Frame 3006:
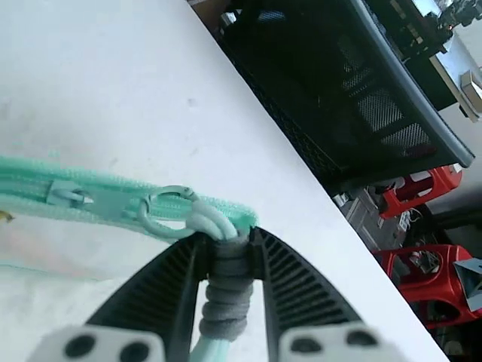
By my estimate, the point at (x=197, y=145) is 462 millimetres from the camera.
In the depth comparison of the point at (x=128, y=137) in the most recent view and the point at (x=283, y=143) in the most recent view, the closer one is the point at (x=128, y=137) in the most recent view.
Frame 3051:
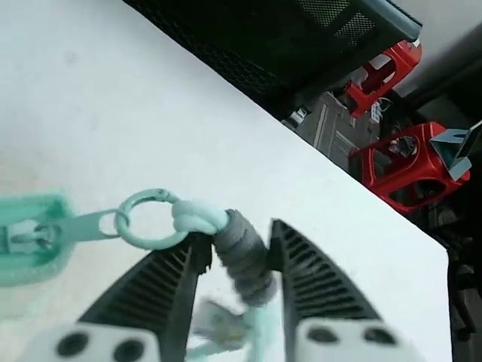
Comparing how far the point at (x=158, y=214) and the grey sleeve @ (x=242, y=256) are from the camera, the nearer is the grey sleeve @ (x=242, y=256).
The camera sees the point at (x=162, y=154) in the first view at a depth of 421 millimetres.
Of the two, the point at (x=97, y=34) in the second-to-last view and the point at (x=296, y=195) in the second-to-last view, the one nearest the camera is the point at (x=97, y=34) in the second-to-last view.
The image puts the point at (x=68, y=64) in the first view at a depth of 395 millimetres.
